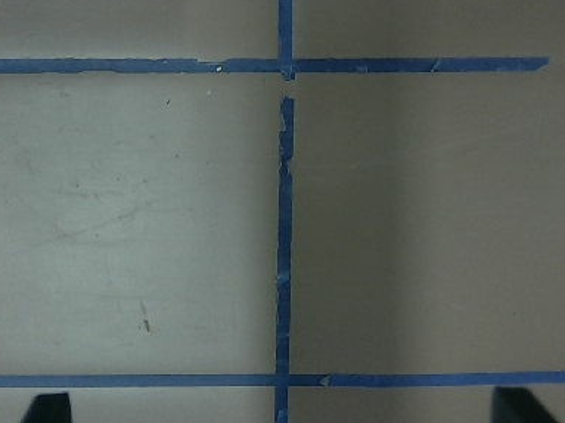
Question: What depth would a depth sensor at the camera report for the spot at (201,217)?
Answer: approx. 19.8 inches

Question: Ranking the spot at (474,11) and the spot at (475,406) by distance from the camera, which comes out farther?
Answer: the spot at (475,406)

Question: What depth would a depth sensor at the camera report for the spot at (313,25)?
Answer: approx. 18.8 inches

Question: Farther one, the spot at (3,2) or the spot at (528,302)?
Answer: the spot at (528,302)

